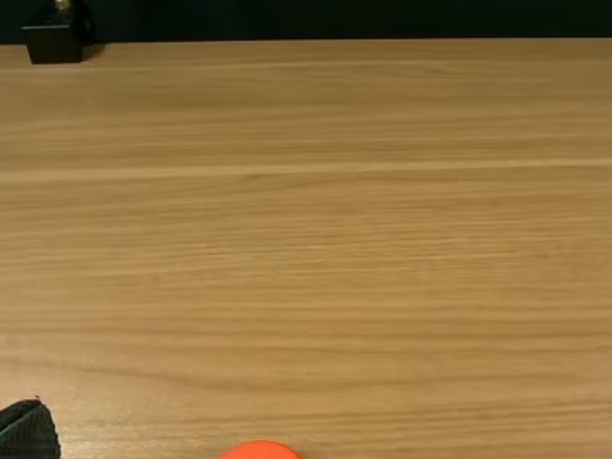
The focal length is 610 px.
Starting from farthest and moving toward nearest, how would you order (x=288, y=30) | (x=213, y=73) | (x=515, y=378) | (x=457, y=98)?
(x=288, y=30)
(x=213, y=73)
(x=457, y=98)
(x=515, y=378)

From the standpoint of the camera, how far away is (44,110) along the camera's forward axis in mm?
495

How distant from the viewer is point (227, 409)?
26.9 cm

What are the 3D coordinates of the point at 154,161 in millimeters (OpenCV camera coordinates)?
(-104, -48, 430)

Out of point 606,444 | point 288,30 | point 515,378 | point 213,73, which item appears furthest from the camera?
point 288,30

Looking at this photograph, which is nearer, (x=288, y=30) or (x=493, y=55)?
(x=493, y=55)

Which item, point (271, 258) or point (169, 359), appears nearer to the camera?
point (169, 359)

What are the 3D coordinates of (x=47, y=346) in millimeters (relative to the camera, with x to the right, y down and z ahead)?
(-123, 56, 302)

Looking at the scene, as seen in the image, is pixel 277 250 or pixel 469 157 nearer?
pixel 277 250

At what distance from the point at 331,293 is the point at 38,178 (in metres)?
0.225

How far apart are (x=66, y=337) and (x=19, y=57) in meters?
0.379

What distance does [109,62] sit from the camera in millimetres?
566

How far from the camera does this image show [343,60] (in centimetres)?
55.4

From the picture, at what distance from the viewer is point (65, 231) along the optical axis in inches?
14.63

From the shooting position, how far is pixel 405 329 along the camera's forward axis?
30.0cm

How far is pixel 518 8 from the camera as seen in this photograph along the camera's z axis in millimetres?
661

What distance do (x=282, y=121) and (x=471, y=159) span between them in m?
0.145

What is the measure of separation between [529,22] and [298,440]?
58.4cm

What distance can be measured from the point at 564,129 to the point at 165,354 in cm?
33.0

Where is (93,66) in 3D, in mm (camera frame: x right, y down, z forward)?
(-190, -147, 557)

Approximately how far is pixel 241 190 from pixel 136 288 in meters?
0.100

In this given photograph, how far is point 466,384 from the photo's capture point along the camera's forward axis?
0.895 feet

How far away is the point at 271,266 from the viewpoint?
34.0 centimetres
